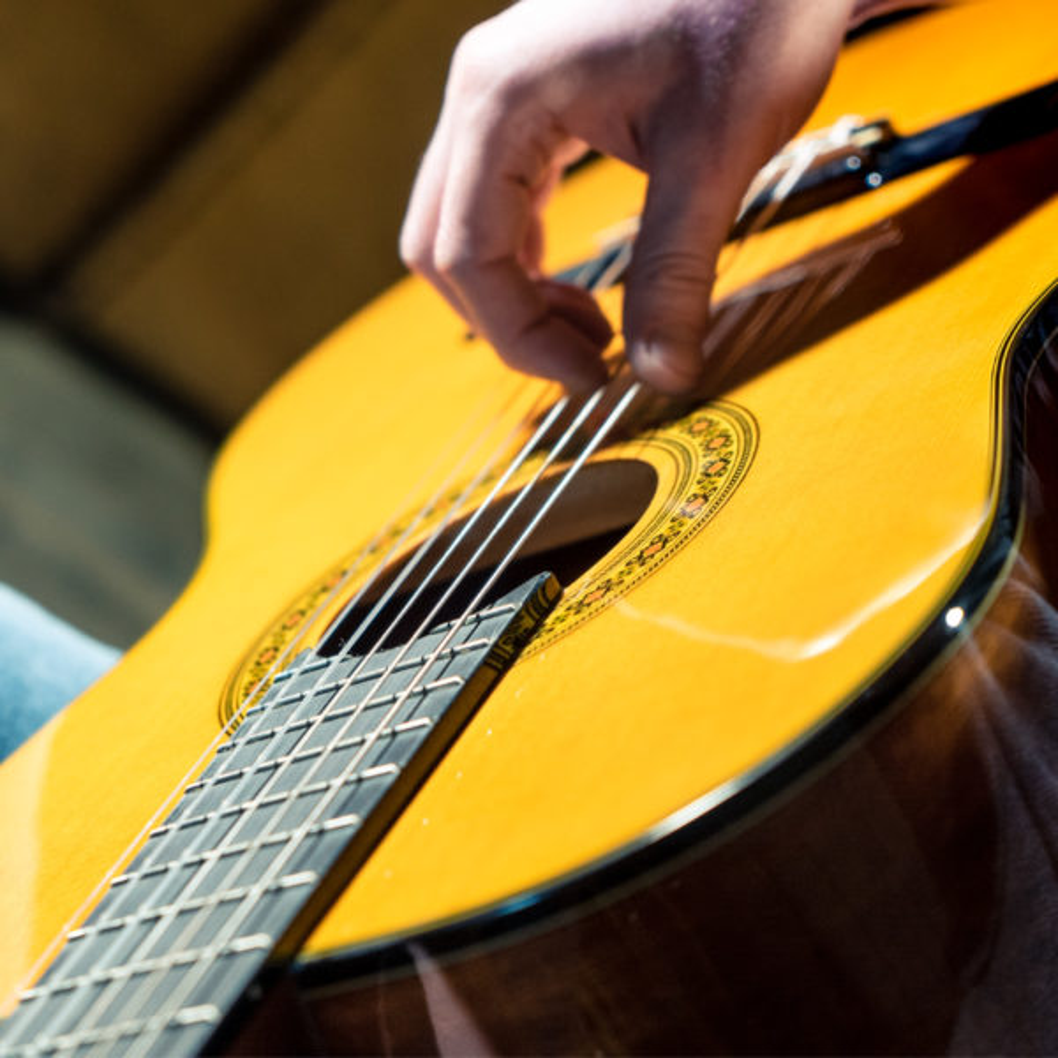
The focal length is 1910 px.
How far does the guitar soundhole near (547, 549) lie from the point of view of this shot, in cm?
41.7 centimeters
